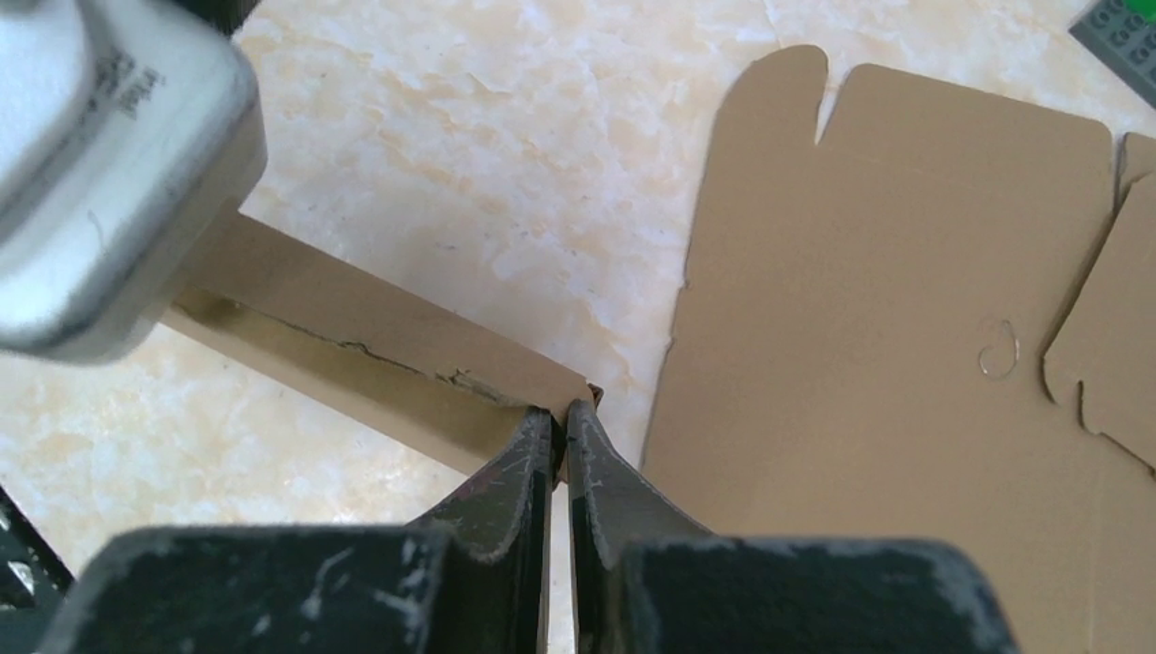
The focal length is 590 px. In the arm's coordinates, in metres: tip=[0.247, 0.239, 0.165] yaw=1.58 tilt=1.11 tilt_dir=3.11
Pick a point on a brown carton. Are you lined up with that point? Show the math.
Brown carton: pixel (897, 239)
Where the gripper would land if lowered vertically: (541, 444)
Error right in the image ≈ 0.198 m
Error up in the image ≈ 0.114 m
Image right, in the arm's axes = (cos(yaw), sin(yaw)) = (cos(1.58), sin(1.58)) = (-0.009, 1.000)
Image up, in the arm's axes = (-sin(yaw), cos(yaw)) = (-1.000, -0.009)
Move = error right × image right + error up × image up = 0.198 × (-0.009, 1.000) + 0.114 × (-1.000, -0.009) = (-0.116, 0.197) m
Goal = tip + move = (0.247, 0.239) + (-0.116, 0.197) = (0.131, 0.436) m
Distance to move = √((-0.116)² + 0.197²) = 0.229 m
Lined up (within 0.02 m)? 0.229 ≥ 0.02, so no
